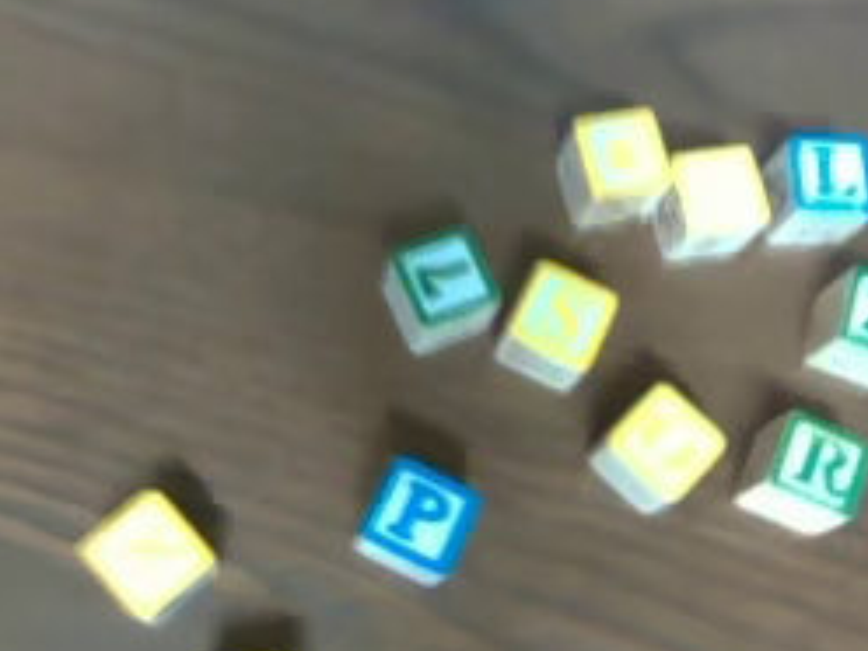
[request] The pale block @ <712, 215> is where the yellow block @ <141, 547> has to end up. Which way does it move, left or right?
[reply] Right.
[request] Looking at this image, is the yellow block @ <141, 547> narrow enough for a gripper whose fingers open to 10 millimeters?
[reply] No.
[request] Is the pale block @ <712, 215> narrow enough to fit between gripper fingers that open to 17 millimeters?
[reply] No.
